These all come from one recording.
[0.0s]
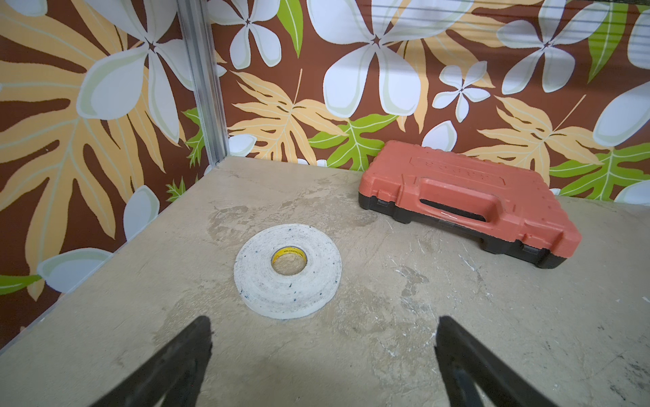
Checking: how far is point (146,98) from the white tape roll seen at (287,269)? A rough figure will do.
323mm
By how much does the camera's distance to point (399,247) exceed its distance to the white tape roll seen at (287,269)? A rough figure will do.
43mm
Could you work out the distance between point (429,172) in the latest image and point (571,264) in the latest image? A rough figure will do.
209mm
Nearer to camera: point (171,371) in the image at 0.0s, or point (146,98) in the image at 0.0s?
point (171,371) in the image at 0.0s
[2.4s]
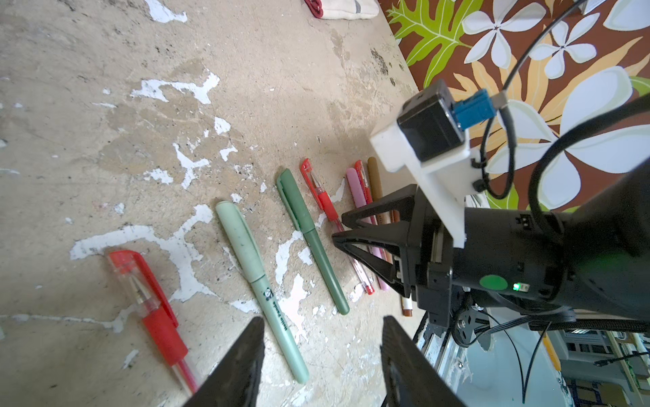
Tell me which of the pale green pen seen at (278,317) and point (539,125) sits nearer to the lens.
the pale green pen seen at (278,317)
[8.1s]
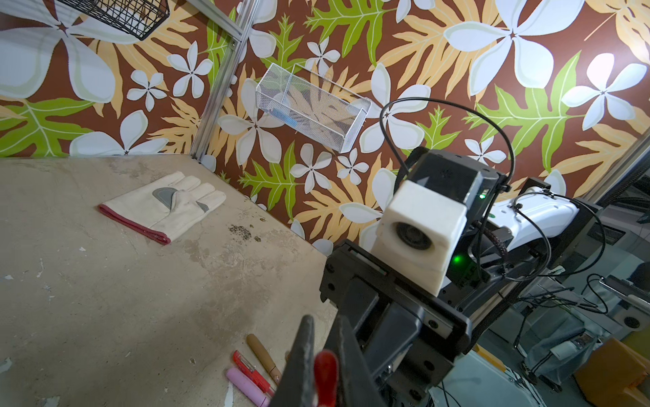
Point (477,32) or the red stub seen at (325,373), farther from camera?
point (477,32)
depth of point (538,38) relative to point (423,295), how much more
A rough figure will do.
371mm
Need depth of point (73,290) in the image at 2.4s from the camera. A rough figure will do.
113mm
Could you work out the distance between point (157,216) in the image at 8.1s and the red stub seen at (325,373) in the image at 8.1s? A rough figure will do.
487mm
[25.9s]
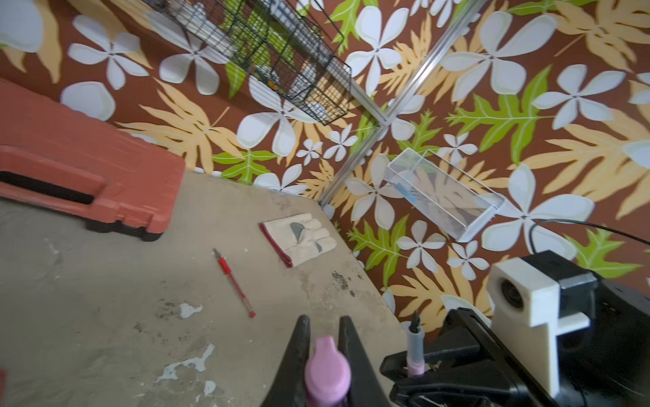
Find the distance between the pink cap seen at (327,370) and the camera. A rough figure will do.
61mm
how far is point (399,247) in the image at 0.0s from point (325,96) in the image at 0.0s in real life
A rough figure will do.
309mm
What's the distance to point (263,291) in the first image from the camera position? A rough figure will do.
230mm
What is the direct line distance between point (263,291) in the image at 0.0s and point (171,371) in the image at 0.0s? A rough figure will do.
164mm
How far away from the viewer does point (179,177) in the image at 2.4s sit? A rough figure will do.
159mm
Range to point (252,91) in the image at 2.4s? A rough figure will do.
223mm
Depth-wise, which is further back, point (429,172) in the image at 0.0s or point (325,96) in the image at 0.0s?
point (325,96) in the image at 0.0s
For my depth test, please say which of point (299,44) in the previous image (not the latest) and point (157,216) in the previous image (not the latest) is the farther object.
point (299,44) in the previous image (not the latest)
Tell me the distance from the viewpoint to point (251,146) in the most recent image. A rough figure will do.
636mm
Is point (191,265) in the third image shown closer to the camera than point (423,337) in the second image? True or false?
false
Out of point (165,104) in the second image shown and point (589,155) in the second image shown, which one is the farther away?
point (589,155) in the second image shown
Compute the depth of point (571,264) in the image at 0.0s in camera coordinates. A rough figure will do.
301mm
